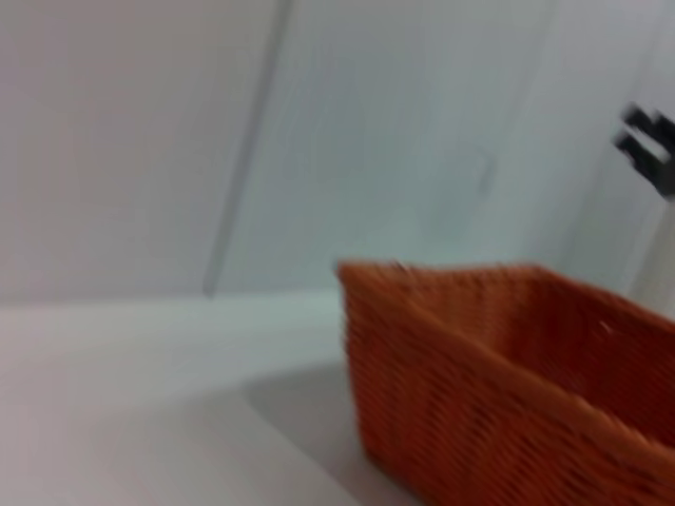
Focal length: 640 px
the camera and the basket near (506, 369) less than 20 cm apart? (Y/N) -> N.
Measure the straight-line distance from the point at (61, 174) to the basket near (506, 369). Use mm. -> 323 mm.
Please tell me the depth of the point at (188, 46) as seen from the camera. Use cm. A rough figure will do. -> 47 cm.
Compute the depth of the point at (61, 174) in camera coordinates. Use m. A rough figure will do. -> 0.45 m.
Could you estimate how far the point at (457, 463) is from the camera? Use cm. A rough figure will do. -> 36 cm.
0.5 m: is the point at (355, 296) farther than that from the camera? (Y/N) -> N.
